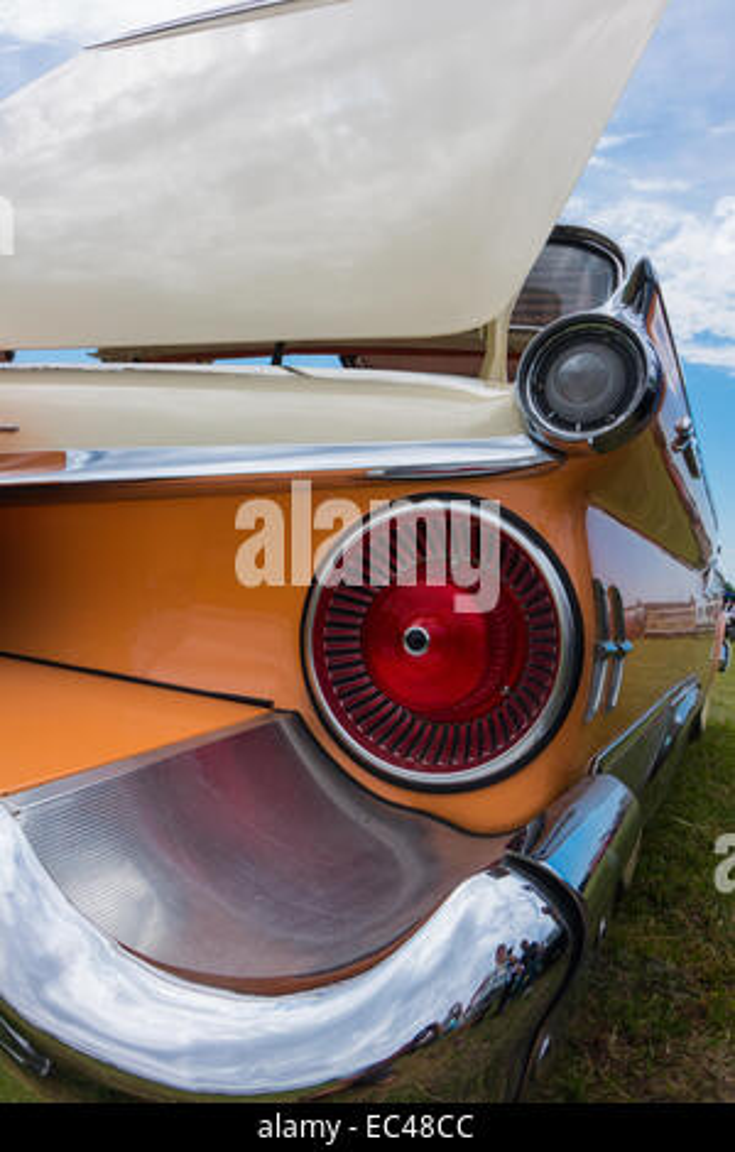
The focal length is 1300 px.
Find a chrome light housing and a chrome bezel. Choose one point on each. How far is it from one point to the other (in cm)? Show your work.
Chrome light housing: pixel (439, 648), depth ≈ 101.2 cm
Chrome bezel: pixel (562, 675), depth ≈ 99.9 cm
Offset across the image ≈ 9.5 cm
Depth offset = 101.2 - 99.9 = 1.3 cm
Distance = √(offset across the image² + depth offset²) = √(9.5² + 1.3²) = 9.6 cm
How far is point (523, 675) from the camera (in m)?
1.011
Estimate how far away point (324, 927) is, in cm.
92.6
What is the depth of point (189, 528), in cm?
106.9
